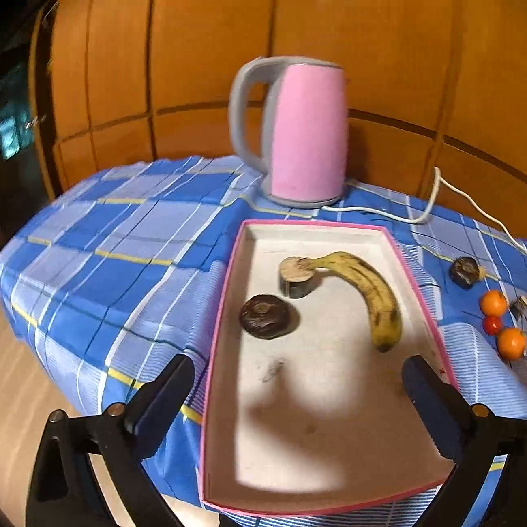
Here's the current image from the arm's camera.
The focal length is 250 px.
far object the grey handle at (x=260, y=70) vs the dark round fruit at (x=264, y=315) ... The grey handle
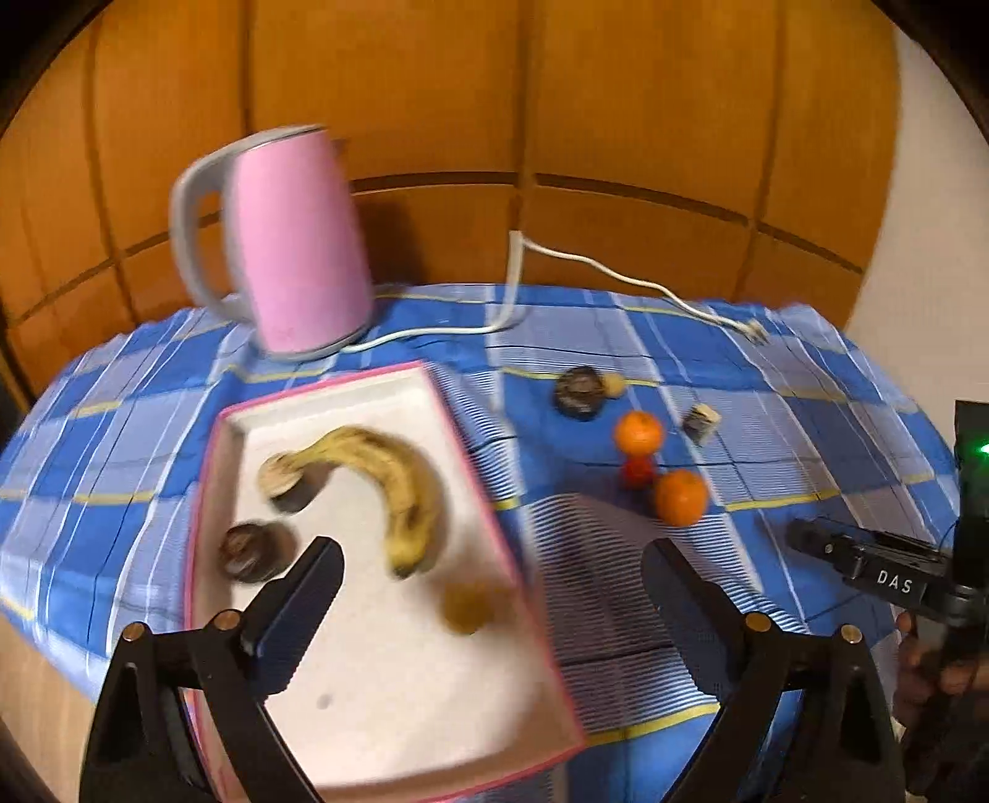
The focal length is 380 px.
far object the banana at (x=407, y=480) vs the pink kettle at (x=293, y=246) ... The pink kettle
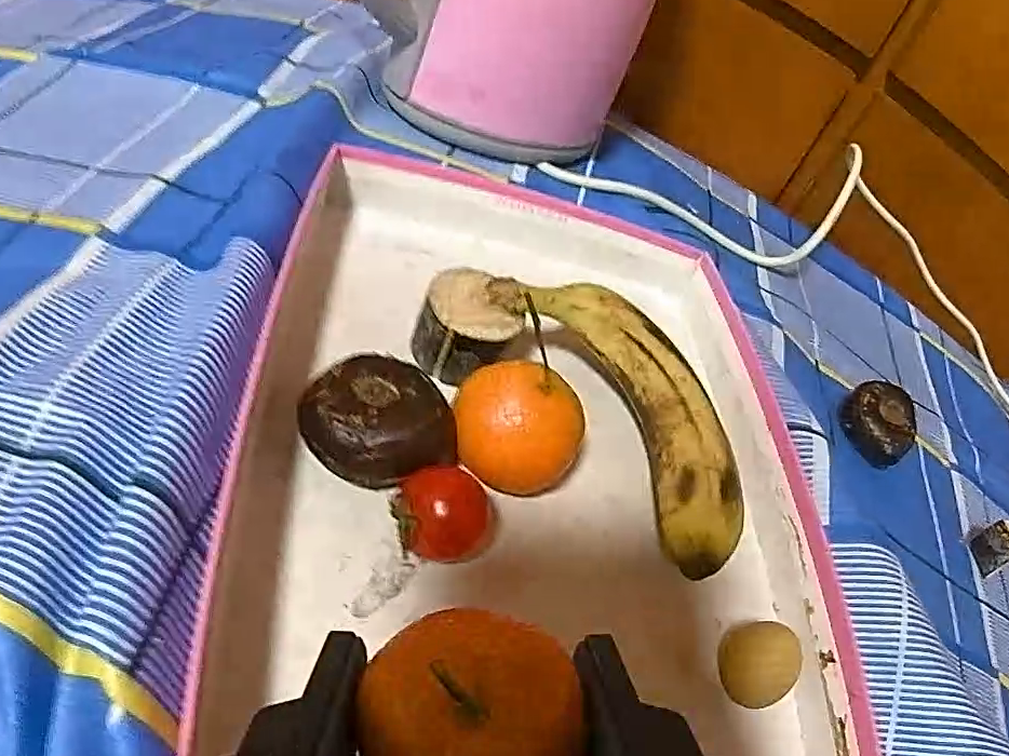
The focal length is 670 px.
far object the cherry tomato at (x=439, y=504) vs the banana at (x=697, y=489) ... The banana
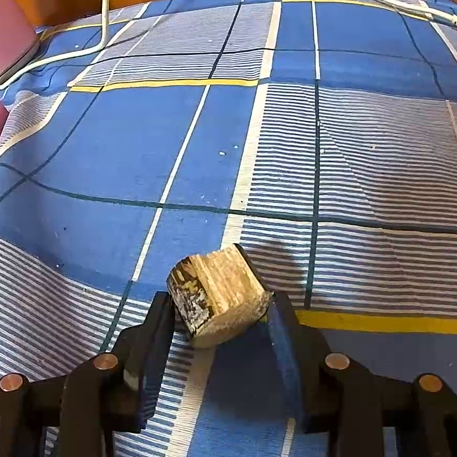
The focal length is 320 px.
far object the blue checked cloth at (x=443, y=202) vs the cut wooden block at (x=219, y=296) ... The blue checked cloth
